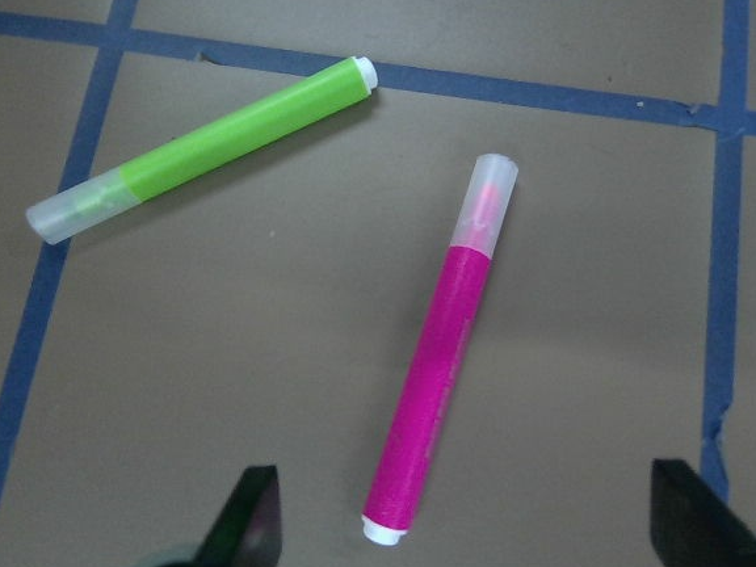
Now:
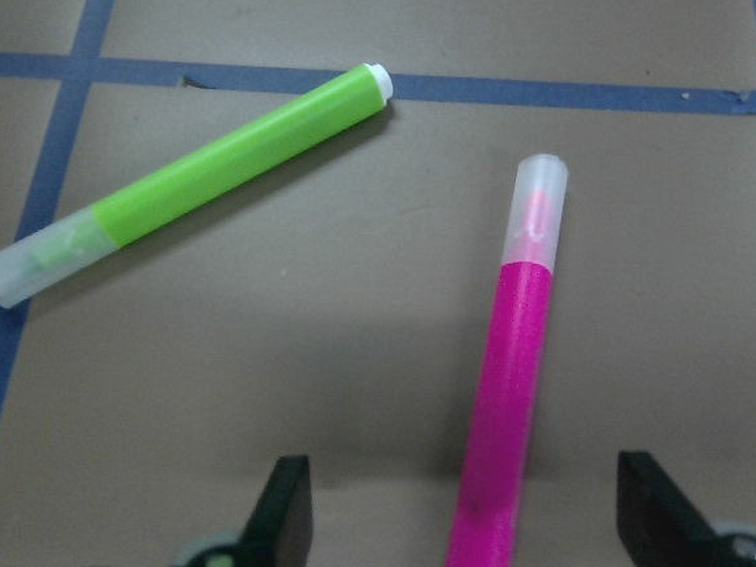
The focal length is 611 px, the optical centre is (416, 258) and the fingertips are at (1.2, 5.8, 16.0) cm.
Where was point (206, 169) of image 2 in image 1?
[213, 144]
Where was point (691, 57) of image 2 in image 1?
[652, 66]
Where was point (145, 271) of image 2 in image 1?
[161, 222]
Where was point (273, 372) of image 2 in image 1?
[257, 314]
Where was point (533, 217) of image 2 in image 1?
[480, 208]
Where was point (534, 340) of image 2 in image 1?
[465, 314]
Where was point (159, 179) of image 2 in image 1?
[174, 149]
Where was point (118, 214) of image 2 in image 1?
[141, 175]
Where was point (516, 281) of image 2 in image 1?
[456, 264]
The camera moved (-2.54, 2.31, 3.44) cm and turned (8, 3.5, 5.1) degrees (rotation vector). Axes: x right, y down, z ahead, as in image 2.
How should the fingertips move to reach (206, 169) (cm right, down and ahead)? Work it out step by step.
In image 1: (213, 144)
Lens distortion: small
Without the rotation = (213, 144) rotated by (-8, -3.5, -5.1) degrees = (168, 249)
Parallax in y = 249 - 169 = 80 px
Pixels from centre = 249 - 258 = -9 px
Depth = (focal length * move down - pixels from centre * move ahead) / parallax = (611 * 2.31 - (-9) * 3.44) / 80 = (1411.41 - (-30.96)) / 80 = 1442.37 / 80 = 18.0 cm
Right of the camera = (x - centre x) * depth / focal length = (206 - 416) * 18.0 / 611 = -6.2 cm
Down from the camera = (y - centre y) * depth / focal length = (169 - 258) * 18.0 / 611 = -2.6 cm
Offset = (right, down, depth) - fingertips = (-6.2, -2.6, 18.0) - (1.2, 5.8, 16.0) = (-7.4, -8.4, 2.0) cm
Would the fingertips close on that exact spot? no
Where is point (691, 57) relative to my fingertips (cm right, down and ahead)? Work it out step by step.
In image 1: (652, 66)
Lens distortion: small
Without the rotation = (652, 66) rotated by (-8, -3.5, -5.1) degrees = (590, 142)
Parallax in x = 590 - 691 = -101 px
Pixels from centre = 590 - 416 = 174 px
Depth = (focal length * move right - pixels from centre * move ahead) / parallax = (611 * (-2.54) - 174 * 3.44) / (-101) = (-1551.94 - 598.56) / (-101) = -2150.5 / (-101) = 21.3 cm
Right of the camera = (x - centre x) * depth / focal length = (691 - 416) * 21.3 / 611 = 9.6 cm
Down from the camera = (y - centre y) * depth / focal length = (57 - 258) * 21.3 / 611 = -7.0 cm
Offset = (right, down, depth) - fingertips = (9.6, -7.0, 21.3) - (1.2, 5.8, 16.0) = (8.4, -12.8, 5.3) cm
Would the fingertips close on that exact spot? no
